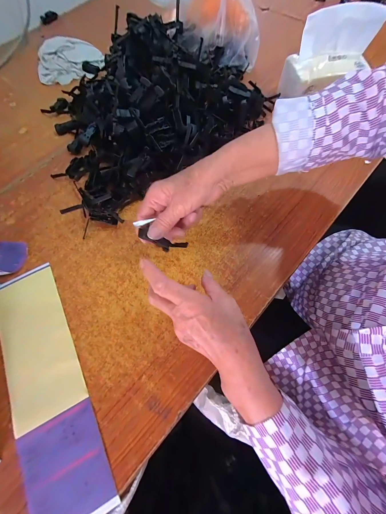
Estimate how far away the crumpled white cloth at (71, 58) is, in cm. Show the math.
Endpoints: (37, 58), (104, 58)
Real size ≈ 17.5 cm
Size in the image = 104 - 37 = 67 px
Focal length ≈ 210 px
Depth = focal length × real size / size in the image = 210 × 17.5 / 67 = 54.9 cm
